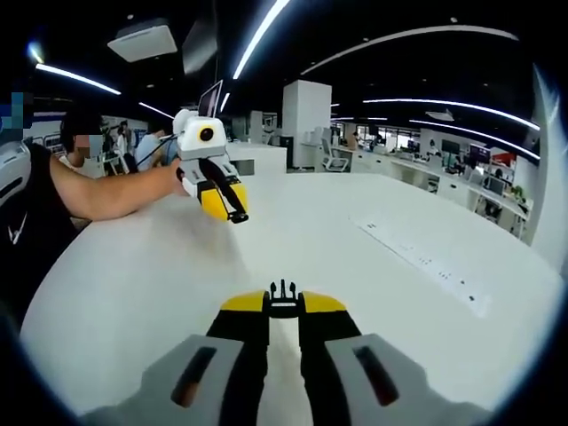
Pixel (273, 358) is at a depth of 0.11 m.
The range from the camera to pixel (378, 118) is 4.73 m.
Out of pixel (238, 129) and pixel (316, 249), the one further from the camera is pixel (238, 129).
